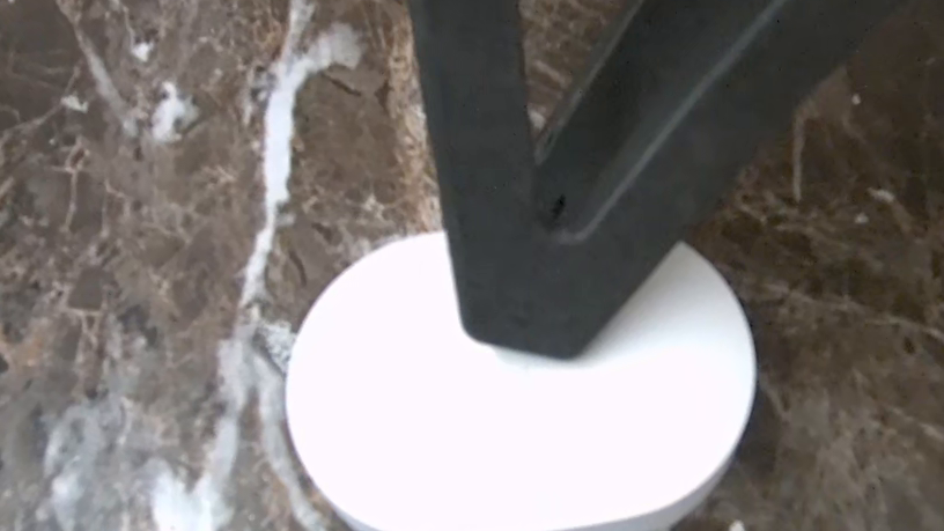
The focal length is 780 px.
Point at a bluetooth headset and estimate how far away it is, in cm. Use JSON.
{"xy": [516, 433], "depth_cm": 9.3}
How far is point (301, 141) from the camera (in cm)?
14.1
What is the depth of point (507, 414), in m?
0.094
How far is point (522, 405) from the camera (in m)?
0.095
